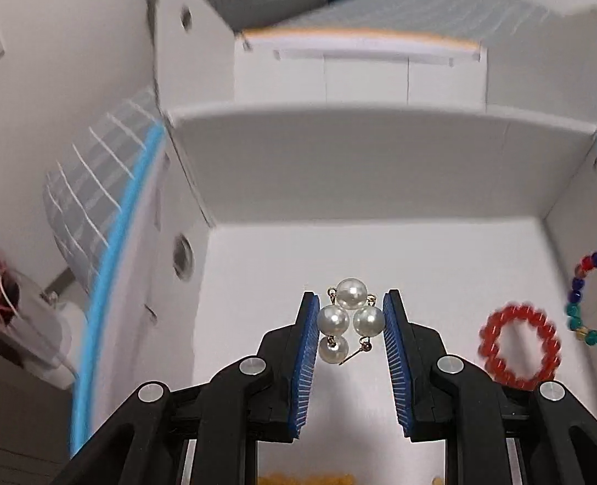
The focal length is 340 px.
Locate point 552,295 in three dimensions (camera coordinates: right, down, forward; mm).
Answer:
(218, 51, 231)

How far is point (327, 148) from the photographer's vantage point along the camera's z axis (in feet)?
0.732

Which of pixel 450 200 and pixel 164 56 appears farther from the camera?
pixel 450 200

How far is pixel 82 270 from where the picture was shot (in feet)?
1.073

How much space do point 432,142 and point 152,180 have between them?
0.185m

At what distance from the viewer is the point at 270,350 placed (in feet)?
0.293

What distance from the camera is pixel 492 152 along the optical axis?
0.705 ft

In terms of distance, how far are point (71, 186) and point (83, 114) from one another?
505 mm

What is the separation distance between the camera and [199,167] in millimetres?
238

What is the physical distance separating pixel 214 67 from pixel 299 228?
7.47 inches

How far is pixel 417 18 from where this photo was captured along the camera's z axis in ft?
2.169

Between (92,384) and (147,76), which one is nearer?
(92,384)

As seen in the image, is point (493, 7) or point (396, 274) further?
point (493, 7)

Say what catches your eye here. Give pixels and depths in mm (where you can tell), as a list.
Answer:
- red bead bracelet [520, 352]
- pearl earring [350, 322]: 123 mm
- open white box [380, 149]: 222 mm

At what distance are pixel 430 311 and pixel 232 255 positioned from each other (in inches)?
6.51

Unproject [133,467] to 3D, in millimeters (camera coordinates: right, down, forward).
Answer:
(-33, 42, 48)

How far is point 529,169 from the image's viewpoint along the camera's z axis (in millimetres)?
223

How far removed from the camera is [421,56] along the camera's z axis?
37.2cm
